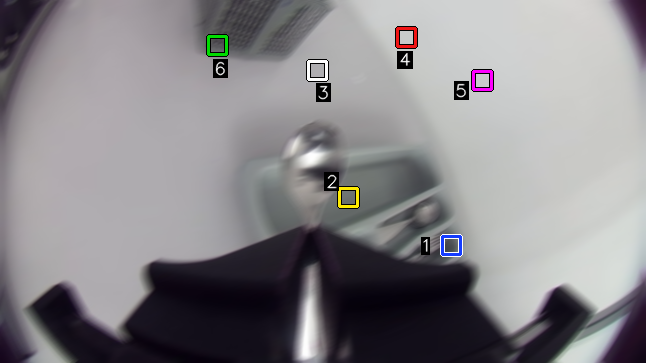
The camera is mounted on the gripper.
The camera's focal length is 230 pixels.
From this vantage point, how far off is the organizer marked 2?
Around 30.1 centimeters.
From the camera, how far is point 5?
It's about 48.0 centimeters away.
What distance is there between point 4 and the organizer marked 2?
That's roughly 62.4 centimeters.
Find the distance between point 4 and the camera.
That's 62.0 centimeters.
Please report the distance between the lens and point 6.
Close to 24.6 centimeters.
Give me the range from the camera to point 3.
Estimated at 38.3 centimeters.
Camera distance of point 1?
Roughly 35.8 centimeters from the viewpoint.
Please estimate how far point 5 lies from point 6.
Approximately 65.1 centimeters.
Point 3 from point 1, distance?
Just about 40.8 centimeters.
